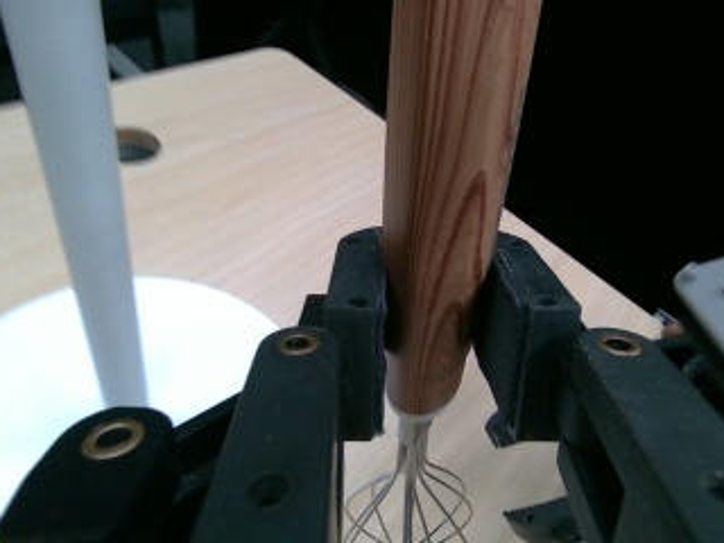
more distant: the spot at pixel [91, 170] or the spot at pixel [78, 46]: the spot at pixel [91, 170]
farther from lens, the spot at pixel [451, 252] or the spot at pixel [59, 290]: the spot at pixel [59, 290]
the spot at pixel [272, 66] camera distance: 57.2 centimetres
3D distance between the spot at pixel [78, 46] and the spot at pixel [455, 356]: 10.9 centimetres
